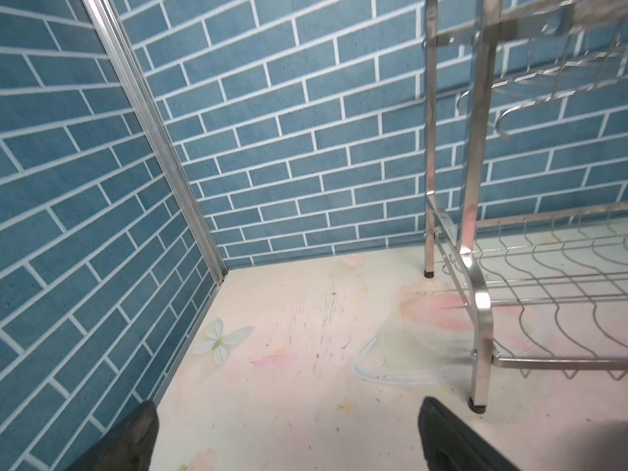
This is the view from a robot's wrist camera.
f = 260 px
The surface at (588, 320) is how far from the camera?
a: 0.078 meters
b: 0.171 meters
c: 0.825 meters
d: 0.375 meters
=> d
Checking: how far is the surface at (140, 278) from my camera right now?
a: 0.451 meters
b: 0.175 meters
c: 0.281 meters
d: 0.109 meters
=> a
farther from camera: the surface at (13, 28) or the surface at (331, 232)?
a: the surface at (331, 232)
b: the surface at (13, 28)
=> a
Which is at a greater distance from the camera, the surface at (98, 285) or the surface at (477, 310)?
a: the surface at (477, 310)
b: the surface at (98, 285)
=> b
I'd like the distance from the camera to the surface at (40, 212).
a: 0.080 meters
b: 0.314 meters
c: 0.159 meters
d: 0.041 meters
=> b
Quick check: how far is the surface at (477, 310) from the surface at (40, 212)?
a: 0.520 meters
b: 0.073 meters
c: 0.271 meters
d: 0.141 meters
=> a
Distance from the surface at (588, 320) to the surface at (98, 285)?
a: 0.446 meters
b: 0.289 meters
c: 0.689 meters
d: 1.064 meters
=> c
